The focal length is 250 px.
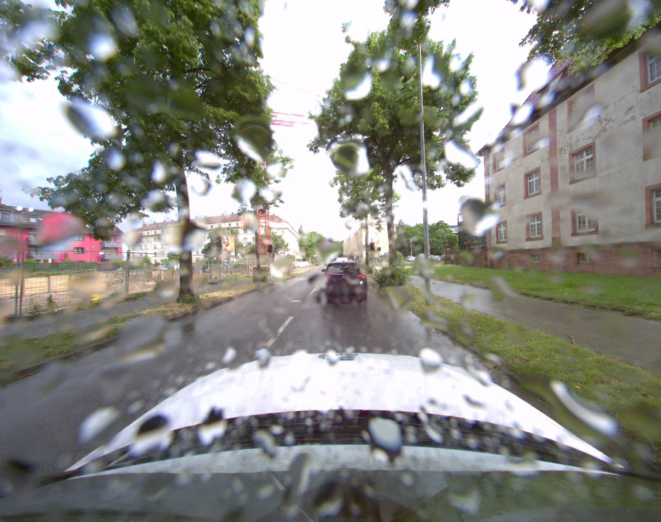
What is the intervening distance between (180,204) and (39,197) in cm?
334

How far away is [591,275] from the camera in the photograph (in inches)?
483

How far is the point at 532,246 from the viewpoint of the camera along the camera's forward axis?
19.2m

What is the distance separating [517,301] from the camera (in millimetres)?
7502

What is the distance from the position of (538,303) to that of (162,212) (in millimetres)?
13823

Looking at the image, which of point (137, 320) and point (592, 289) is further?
point (592, 289)

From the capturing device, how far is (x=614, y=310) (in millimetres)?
5628

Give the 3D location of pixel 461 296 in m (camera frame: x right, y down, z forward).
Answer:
(4.47, 1.31, 8.76)

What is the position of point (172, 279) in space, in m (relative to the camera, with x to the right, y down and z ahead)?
(-39.65, 4.78, 60.07)

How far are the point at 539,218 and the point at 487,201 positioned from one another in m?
6.57

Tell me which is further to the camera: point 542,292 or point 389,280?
point 389,280

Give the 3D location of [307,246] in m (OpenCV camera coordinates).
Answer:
(-8.71, -4.22, 79.36)

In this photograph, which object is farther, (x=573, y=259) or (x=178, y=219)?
(x=573, y=259)

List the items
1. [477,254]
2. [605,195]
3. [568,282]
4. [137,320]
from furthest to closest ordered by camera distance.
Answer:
[477,254] → [605,195] → [568,282] → [137,320]

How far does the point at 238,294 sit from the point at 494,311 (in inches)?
415

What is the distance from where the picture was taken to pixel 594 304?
6061 millimetres

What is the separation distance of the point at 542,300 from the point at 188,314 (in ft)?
35.9

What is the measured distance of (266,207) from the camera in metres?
16.6

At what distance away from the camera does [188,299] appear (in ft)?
28.7

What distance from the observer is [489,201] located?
2418 cm

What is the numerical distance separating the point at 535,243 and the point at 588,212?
13.9ft

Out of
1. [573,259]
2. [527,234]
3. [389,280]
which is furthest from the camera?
[527,234]

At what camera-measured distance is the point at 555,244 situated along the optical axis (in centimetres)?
1715
